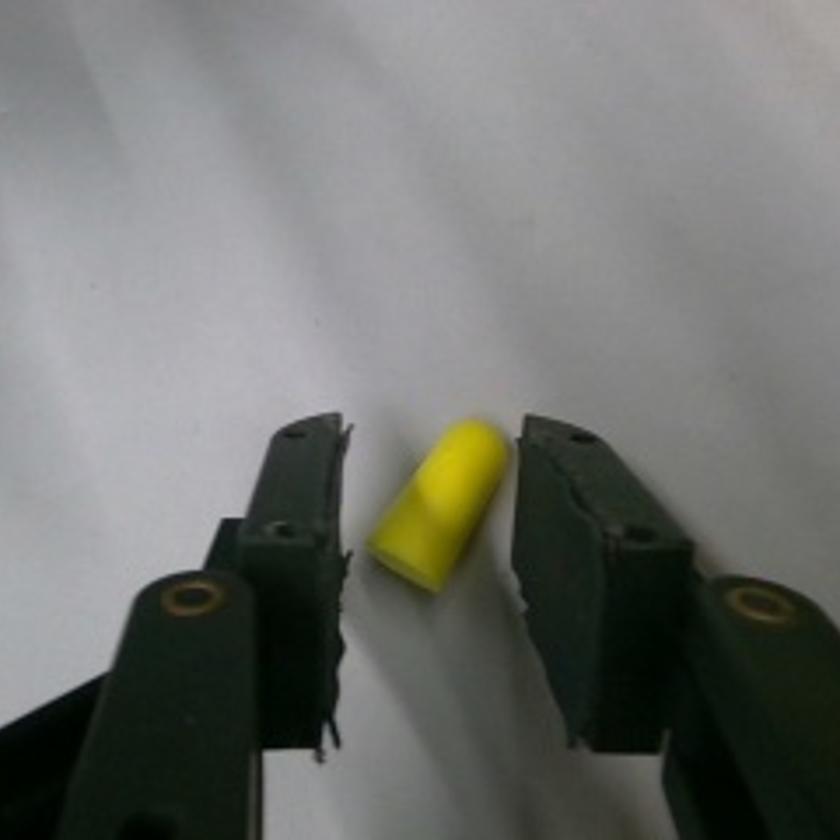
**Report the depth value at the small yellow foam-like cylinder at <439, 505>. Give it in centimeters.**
I'd say 10.4 centimeters.

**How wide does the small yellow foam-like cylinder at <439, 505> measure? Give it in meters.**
0.011 meters wide.

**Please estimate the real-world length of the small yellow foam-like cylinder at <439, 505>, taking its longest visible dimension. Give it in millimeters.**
I'd guess 25 millimeters.

